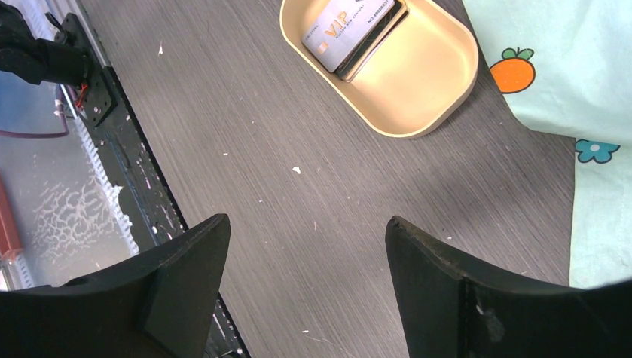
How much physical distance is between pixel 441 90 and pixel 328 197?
15.1 cm

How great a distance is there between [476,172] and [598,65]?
0.365 feet

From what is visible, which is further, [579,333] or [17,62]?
[17,62]

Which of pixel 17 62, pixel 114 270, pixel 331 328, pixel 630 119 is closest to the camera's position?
pixel 114 270

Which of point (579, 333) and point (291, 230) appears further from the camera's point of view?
point (291, 230)

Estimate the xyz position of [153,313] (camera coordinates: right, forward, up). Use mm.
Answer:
(-40, 78, -33)

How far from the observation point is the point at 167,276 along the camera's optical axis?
0.283ft

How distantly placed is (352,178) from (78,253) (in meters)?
0.54

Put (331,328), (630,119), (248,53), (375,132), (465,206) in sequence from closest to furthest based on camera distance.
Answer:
(630,119), (465,206), (375,132), (331,328), (248,53)

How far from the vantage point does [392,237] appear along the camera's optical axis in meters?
0.14

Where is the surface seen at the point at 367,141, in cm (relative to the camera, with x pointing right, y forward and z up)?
(5.1, 32.6, 3.8)

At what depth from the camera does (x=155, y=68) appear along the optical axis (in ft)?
1.53

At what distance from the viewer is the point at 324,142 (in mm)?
348

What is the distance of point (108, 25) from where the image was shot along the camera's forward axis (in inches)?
20.20

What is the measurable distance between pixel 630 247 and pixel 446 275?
0.25 m

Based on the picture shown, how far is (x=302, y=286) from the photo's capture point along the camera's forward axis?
1.209 feet

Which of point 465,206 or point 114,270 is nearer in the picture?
point 114,270

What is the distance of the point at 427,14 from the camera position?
0.29 m

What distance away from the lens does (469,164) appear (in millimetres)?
285

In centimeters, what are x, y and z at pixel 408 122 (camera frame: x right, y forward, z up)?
(8.6, 30.4, 5.2)

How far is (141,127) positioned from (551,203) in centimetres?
51.3

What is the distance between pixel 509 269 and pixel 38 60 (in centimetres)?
63.1

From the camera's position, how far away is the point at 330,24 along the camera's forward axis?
0.33 m
